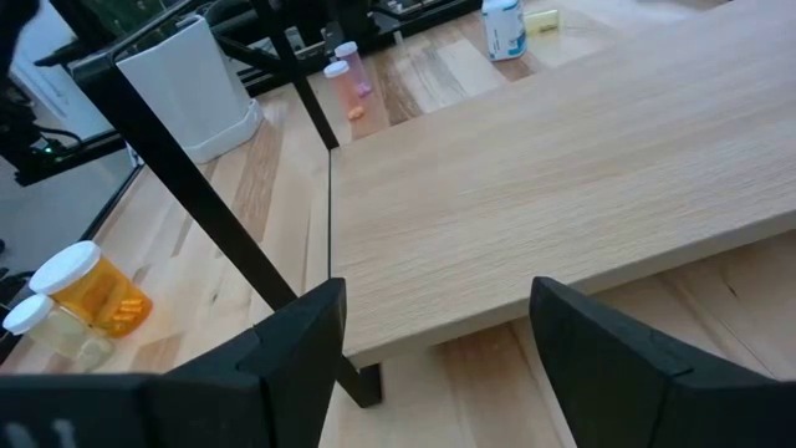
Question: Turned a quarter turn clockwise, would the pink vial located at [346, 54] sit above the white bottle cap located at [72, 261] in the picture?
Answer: no

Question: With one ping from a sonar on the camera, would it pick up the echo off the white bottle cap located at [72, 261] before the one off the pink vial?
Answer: yes

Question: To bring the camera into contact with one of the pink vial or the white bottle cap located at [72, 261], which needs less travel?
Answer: the white bottle cap

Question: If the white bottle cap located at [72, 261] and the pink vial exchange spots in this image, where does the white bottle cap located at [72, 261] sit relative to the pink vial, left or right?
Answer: right

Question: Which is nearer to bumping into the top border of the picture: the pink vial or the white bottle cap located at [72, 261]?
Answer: the pink vial

